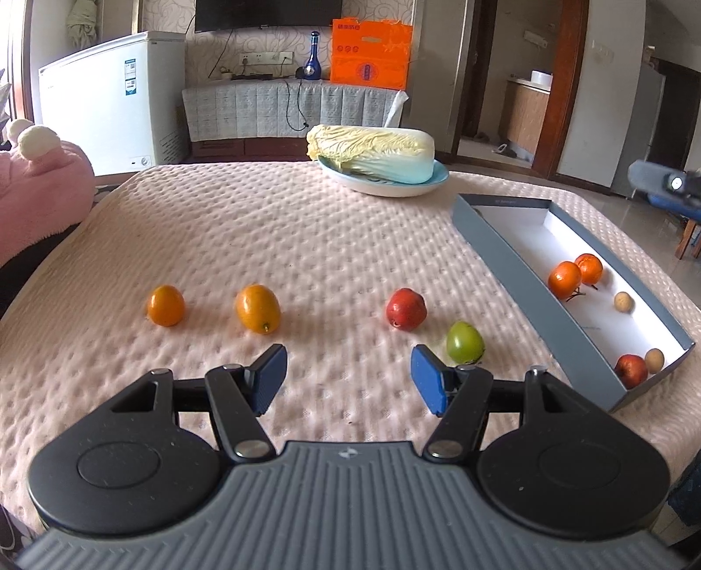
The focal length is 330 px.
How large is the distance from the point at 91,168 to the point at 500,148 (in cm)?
329.4

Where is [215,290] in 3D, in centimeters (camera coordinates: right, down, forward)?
(-11.8, 1.3, 27.1)

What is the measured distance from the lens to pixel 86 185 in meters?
0.317

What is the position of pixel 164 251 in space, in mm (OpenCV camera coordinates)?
(-196, -25, 306)

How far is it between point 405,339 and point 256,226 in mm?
217

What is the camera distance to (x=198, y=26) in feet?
4.735

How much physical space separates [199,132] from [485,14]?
307.9cm

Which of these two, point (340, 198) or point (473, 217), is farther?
point (340, 198)

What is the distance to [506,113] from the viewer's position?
2.999m

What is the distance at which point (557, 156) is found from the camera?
2.216m

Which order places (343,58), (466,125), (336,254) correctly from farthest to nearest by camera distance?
(466,125) → (343,58) → (336,254)

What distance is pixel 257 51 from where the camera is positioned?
1677 mm

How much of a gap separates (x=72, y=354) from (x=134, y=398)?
0.202m

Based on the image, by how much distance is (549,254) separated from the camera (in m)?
0.369

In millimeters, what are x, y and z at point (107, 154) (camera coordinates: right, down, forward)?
(-1350, -674, 1367)

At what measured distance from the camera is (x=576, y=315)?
0.276m

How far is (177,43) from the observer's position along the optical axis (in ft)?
4.504

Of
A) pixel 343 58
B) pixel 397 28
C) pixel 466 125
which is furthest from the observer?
pixel 466 125

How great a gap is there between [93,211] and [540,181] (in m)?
2.818

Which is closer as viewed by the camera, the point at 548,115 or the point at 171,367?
the point at 171,367

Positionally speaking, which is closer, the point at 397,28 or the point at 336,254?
the point at 336,254

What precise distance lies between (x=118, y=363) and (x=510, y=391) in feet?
0.816

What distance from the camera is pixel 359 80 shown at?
152.2 centimetres
